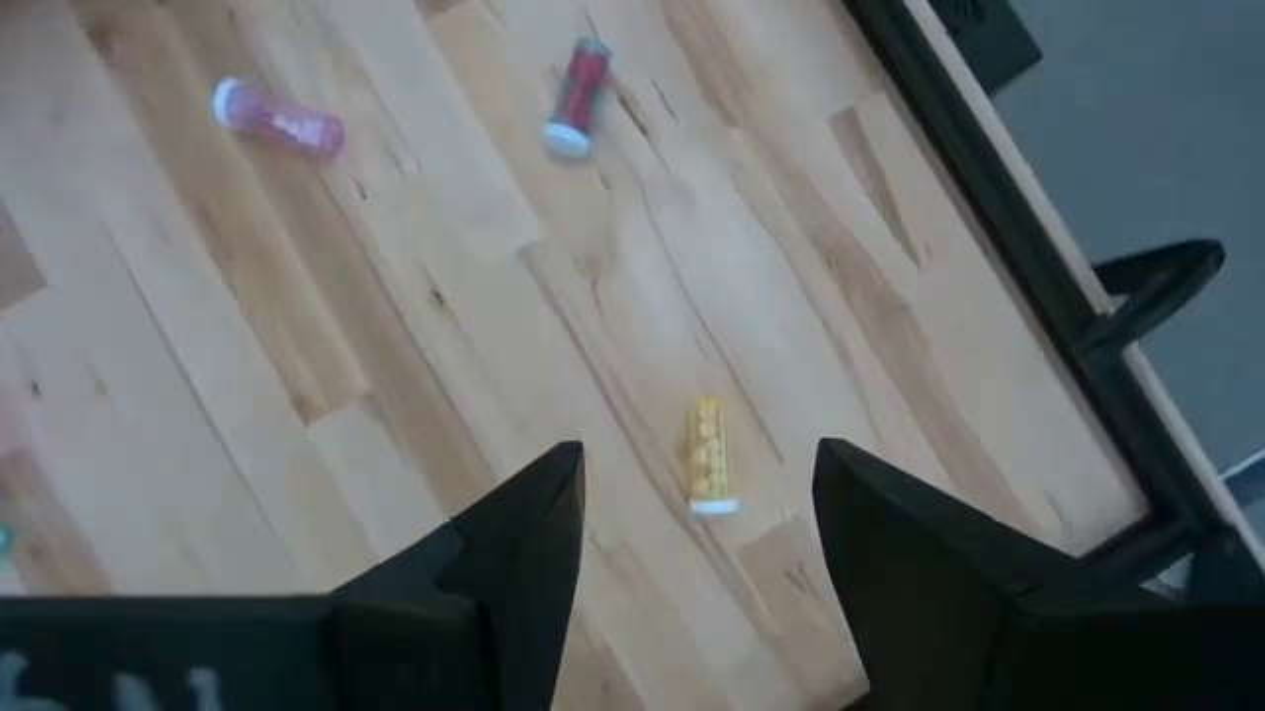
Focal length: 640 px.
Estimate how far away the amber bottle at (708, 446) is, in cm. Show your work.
Physical size ≈ 6.6 cm
Edges: (705, 397), (714, 513)
Size in the image = √((714 − 705)² + (513 − 397)²) = 116 px
Distance = focal length × physical size ÷ size in the image = 640 × 6.6 ÷ 116 = 36.4 cm
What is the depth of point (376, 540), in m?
0.36
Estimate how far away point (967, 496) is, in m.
0.37
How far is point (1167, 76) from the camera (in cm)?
125.6
